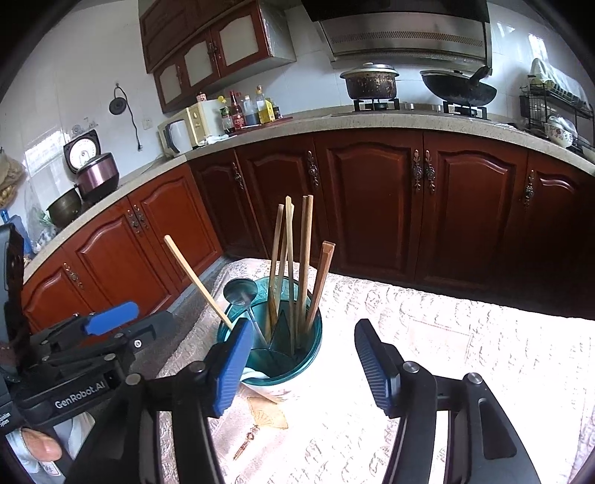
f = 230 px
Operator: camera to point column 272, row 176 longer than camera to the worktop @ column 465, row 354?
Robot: yes
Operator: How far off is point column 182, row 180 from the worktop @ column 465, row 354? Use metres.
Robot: 1.41 metres
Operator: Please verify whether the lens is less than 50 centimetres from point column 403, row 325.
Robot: yes
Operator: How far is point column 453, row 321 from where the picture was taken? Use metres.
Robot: 0.27 metres
